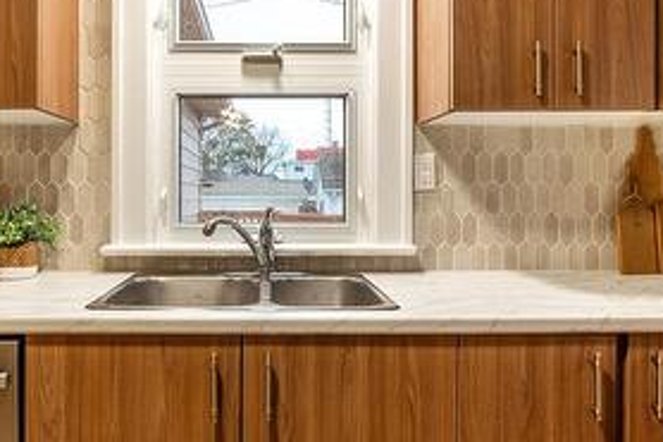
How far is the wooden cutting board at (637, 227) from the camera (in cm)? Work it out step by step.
Endpoints: (631, 191), (635, 274)
Actual size ≈ 26.0 cm
Size in the image = √((635 − 631)² + (274 − 191)²) = 83 px
Focal length ≈ 670 px
Depth = focal length × actual size ÷ size in the image = 670 × 26.0 ÷ 83 = 209.9 cm
